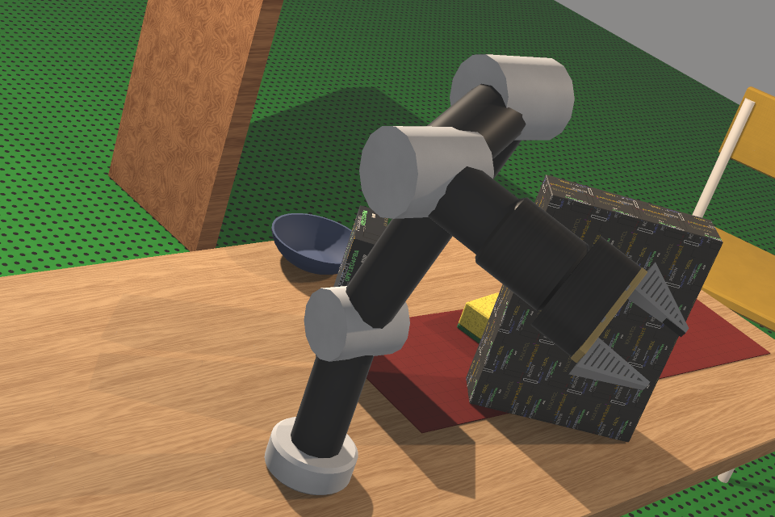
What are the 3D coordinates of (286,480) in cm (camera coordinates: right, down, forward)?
(-10.0, 22.1, 131.2)

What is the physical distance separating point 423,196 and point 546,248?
9.8cm

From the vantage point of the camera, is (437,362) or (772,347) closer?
(437,362)

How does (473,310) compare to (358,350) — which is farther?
(473,310)

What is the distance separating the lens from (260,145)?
14.135ft

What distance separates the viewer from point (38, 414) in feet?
4.27

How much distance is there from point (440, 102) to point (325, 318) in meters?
4.01

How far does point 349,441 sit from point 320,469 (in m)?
0.06

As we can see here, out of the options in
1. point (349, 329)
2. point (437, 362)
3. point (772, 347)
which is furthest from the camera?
point (772, 347)

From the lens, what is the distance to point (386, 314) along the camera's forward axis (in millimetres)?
1234

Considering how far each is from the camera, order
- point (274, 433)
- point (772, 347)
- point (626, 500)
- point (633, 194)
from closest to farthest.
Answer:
point (274, 433) < point (626, 500) < point (772, 347) < point (633, 194)

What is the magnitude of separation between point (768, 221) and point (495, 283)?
3540 millimetres

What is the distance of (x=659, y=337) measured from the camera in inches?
59.89

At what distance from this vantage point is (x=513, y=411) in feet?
5.13

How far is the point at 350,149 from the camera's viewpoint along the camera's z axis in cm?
450.3

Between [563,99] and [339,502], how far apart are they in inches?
19.14

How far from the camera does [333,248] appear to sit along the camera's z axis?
178.5 centimetres

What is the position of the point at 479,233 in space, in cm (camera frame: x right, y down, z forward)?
(6.9, -1.9, 97.6)

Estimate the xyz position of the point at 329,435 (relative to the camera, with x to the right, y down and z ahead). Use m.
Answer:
(-0.057, 0.175, 1.306)

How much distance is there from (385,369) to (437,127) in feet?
2.02

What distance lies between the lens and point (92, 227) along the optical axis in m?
3.50

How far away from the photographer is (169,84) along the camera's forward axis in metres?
3.52

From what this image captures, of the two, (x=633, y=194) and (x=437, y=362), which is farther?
(x=633, y=194)
